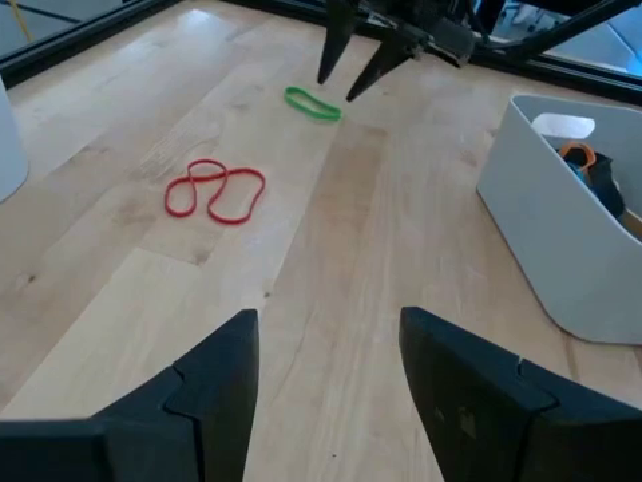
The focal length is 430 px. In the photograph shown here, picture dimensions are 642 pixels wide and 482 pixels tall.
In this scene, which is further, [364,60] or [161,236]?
[364,60]

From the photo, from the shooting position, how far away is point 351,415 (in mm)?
220

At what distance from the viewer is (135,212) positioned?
29.4cm

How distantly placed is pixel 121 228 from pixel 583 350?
31.0 cm

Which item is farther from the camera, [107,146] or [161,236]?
[107,146]

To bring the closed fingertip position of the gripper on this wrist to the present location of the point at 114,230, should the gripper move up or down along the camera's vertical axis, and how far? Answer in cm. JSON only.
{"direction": "up", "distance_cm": 2.7}

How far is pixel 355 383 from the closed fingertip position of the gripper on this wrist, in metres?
0.137

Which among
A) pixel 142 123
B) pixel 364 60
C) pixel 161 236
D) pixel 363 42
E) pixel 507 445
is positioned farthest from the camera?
pixel 363 42

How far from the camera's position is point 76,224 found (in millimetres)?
274

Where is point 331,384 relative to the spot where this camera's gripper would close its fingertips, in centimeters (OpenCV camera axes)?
(0.4, 5.6, 12.0)

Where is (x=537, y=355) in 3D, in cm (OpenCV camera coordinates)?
(13.1, 7.0, 27.4)

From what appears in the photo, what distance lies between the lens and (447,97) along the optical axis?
54.4cm

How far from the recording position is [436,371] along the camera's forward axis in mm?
87

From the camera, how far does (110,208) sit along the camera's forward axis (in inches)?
11.45

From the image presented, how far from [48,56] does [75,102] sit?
0.088m

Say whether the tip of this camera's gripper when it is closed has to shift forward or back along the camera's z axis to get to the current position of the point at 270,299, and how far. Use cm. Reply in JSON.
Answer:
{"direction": "forward", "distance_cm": 15.3}

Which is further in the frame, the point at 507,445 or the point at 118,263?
the point at 118,263

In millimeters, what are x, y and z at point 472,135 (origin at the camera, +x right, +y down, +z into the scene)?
(162, -113, 479)

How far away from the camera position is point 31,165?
0.306 metres

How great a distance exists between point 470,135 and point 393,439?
358mm

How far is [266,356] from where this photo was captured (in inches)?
9.21

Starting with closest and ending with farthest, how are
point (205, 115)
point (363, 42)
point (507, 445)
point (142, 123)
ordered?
point (507, 445)
point (142, 123)
point (205, 115)
point (363, 42)

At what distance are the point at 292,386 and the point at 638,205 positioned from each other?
34.2 cm

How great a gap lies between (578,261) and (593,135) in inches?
6.92

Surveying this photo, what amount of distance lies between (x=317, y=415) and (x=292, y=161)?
225 millimetres

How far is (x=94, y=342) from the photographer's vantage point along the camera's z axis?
218 millimetres

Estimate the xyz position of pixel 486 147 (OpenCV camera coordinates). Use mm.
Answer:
(170, -96, 464)
